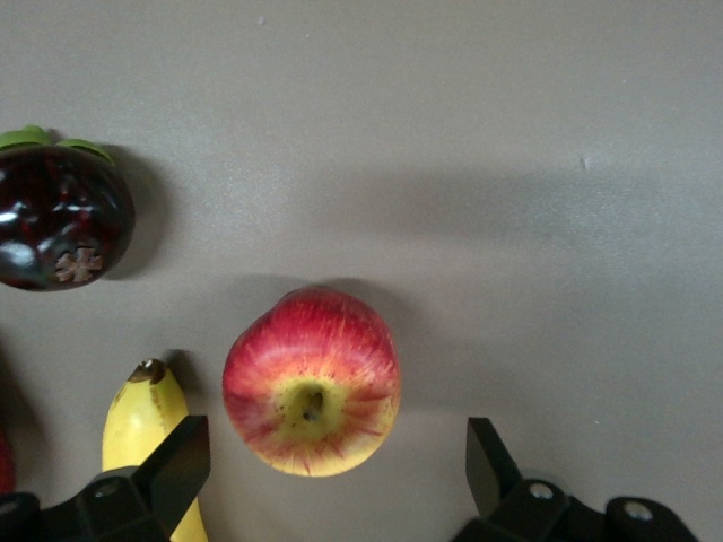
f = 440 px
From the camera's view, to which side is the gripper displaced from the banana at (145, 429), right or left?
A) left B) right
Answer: B)
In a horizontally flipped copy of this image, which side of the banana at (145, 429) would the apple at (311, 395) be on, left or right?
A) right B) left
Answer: B)
